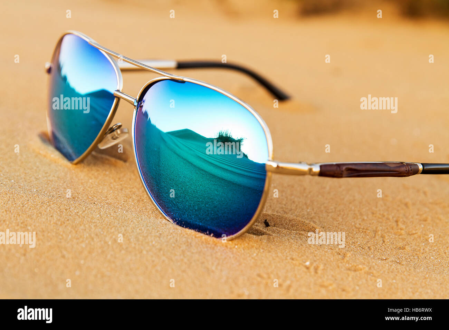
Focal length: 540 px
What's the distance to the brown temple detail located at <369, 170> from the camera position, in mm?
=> 159 millimeters
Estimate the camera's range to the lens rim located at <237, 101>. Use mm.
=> 163 millimeters
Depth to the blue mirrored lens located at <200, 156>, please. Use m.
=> 0.172 meters
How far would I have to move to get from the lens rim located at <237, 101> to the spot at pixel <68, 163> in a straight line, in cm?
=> 8.4 centimeters
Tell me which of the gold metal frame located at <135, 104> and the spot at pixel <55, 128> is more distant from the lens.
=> the spot at pixel <55, 128>
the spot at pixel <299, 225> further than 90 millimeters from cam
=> yes
